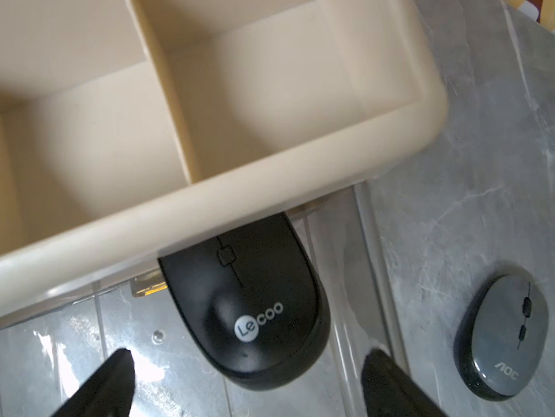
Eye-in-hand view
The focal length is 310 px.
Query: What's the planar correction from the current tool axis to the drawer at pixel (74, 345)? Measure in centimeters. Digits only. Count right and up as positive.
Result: (-17.2, -17.7)
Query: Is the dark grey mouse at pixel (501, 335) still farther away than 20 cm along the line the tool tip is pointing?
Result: No
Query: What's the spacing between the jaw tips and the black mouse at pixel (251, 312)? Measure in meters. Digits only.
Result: 0.025
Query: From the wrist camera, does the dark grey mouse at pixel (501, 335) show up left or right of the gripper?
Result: right
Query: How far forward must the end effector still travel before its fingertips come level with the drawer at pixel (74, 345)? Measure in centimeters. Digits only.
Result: 14.6
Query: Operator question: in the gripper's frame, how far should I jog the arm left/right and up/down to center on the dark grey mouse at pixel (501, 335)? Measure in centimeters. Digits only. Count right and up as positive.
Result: (21.9, -13.6)
